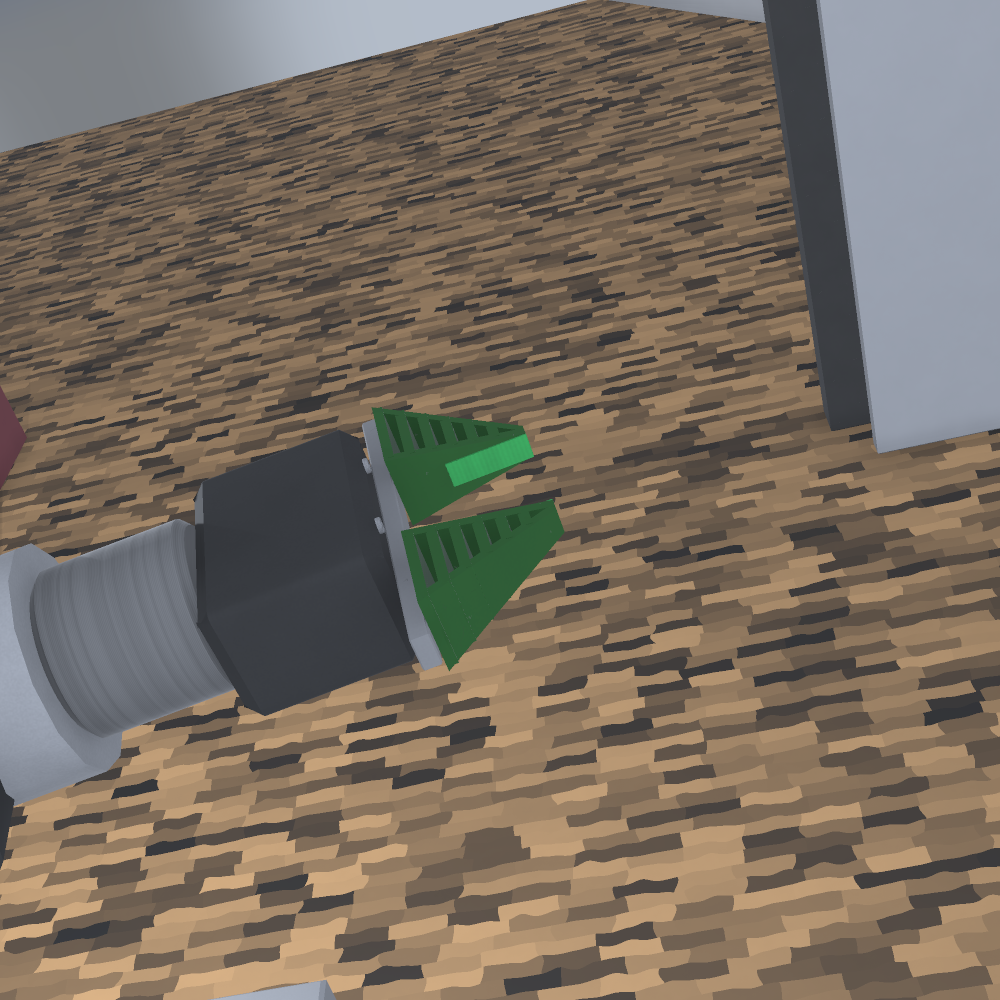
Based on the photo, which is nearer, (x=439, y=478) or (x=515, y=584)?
(x=515, y=584)

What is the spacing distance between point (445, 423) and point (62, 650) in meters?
0.140

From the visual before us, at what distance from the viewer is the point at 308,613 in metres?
0.412

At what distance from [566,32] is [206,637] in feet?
14.016

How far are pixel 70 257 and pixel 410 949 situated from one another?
272.4 centimetres

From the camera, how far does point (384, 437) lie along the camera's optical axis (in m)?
0.469

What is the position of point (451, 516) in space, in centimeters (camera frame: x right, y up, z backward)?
(-8.1, -2.7, -239.5)

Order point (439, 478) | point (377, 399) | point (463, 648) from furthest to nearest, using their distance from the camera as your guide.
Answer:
point (377, 399)
point (439, 478)
point (463, 648)

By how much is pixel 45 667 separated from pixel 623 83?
3.710 m

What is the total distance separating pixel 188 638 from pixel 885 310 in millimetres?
1819

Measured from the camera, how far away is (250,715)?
2.101 metres

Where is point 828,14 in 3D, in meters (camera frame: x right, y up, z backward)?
(0.423, 0.626, -1.854)

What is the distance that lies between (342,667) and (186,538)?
6.3cm

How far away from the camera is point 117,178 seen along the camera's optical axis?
4.357 metres

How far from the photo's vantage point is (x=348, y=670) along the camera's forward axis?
42.7 cm

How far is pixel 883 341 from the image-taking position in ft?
6.956

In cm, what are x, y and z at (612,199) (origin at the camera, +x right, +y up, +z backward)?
(25.7, 68.8, -329.2)

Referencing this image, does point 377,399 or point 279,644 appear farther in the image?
point 377,399

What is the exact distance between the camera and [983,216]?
2.010 meters

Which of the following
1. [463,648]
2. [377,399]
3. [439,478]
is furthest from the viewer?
[377,399]

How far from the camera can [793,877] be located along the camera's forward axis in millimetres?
1622

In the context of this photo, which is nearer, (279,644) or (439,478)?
(279,644)

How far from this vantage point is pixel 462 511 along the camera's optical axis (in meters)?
2.399
